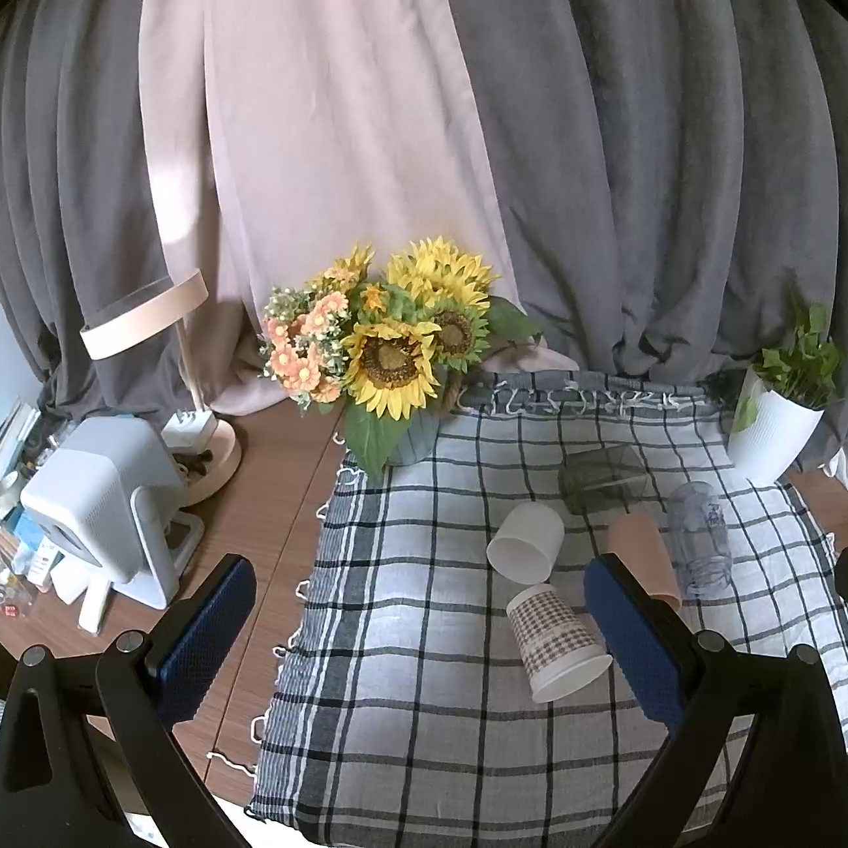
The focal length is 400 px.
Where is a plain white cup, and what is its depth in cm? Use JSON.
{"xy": [525, 541], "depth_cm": 35.7}
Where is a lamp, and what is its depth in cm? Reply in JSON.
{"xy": [146, 321], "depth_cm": 34.6}
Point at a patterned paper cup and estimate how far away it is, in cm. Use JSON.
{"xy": [554, 642], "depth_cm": 28.1}
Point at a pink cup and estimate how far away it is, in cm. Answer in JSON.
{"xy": [642, 545], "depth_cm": 34.1}
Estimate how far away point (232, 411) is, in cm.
67.0
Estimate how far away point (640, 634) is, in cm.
7.3
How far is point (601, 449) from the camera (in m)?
0.500
